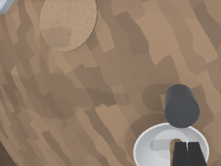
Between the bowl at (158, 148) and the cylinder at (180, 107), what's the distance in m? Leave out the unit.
0.103

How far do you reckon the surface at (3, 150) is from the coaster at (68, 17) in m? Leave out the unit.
2.075

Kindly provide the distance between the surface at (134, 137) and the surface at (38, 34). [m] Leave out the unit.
0.220

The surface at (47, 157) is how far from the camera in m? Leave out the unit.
0.331

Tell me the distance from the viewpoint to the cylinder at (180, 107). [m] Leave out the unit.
0.177

